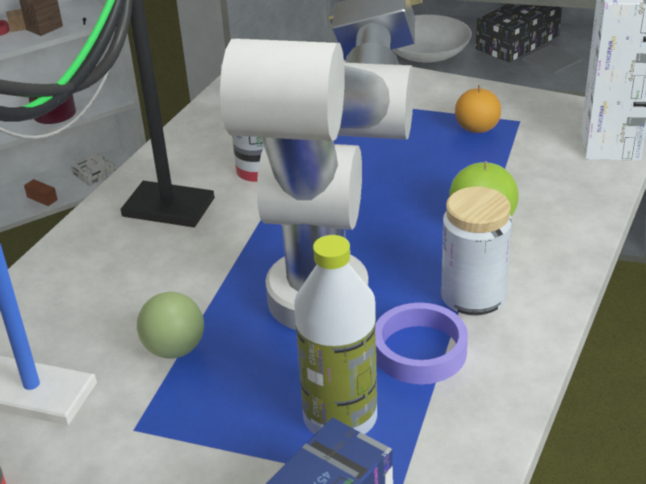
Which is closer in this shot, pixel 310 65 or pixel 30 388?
pixel 310 65

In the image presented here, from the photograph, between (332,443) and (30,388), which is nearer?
(332,443)

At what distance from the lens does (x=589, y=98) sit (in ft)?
4.296

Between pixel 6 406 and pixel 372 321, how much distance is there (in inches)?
14.59

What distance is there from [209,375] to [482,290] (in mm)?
287

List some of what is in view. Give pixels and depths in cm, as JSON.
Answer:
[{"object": "ball", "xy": [169, 325], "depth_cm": 103.1}]

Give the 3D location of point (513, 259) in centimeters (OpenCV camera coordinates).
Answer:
(21.1, 1.9, 117.7)

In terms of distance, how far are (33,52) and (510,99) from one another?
1565mm

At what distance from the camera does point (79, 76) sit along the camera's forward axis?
1.027 metres

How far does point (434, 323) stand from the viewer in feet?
3.572

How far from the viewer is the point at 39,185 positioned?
2707 millimetres

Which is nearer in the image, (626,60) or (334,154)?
(334,154)

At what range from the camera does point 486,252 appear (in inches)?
41.24

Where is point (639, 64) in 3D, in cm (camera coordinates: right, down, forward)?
(37.0, -20.8, 124.4)

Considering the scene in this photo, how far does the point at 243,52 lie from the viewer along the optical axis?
2.846 feet

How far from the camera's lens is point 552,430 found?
2041 millimetres

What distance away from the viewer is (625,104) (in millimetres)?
1278

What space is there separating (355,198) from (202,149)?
403 mm
